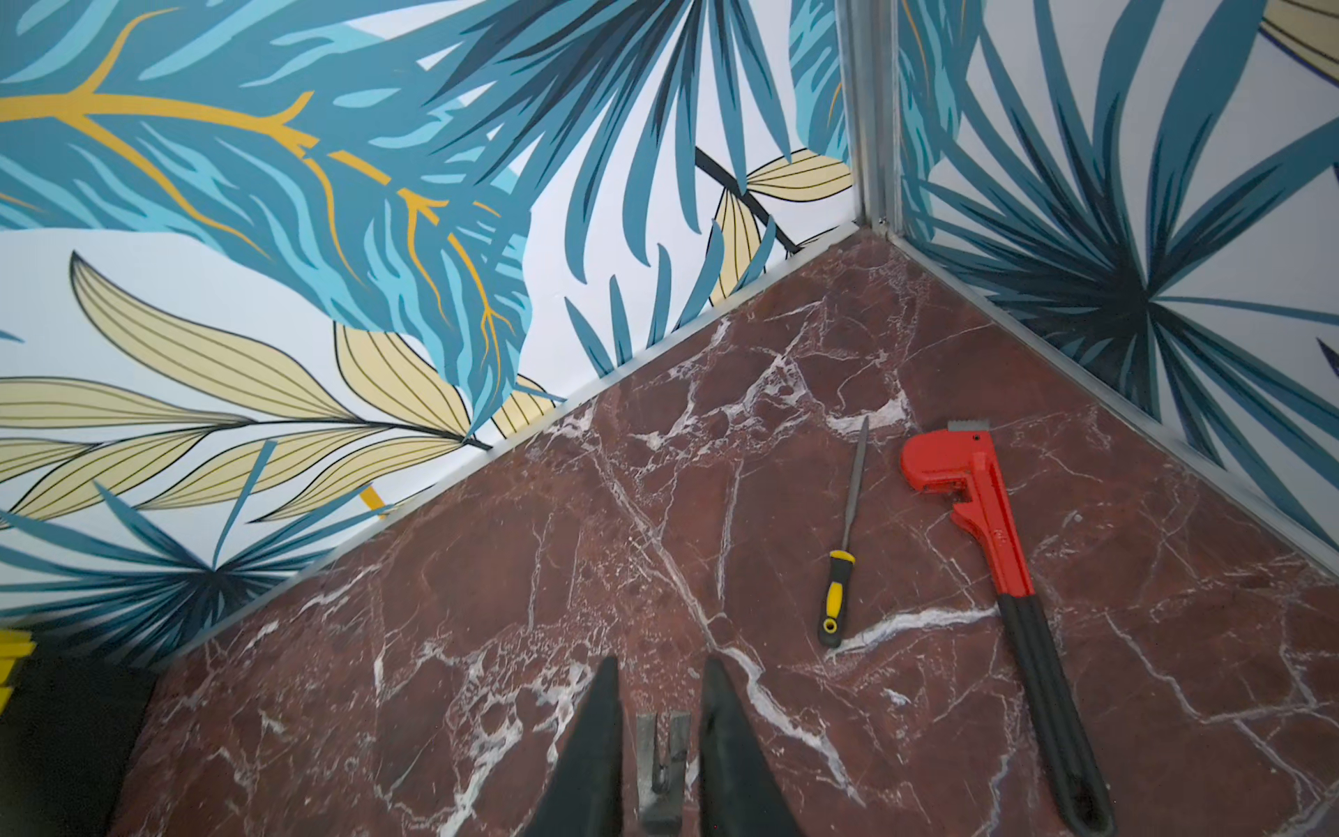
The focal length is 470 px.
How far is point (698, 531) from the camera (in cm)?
40.6
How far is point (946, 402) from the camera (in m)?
0.376
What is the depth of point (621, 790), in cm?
6.5
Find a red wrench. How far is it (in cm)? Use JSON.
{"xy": [950, 463], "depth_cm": 33.2}
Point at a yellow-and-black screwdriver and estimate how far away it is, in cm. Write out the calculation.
Pixel: (844, 562)
Edges: (828, 646), (863, 421)
Size in pixels = sqrt((863 - 828)^2 + (646 - 421)^2) = 228 px
Actual size ≈ 16.9 cm
Depth = focal length * actual size / size in pixels = 470 * 16.9 / 228 = 34.8 cm
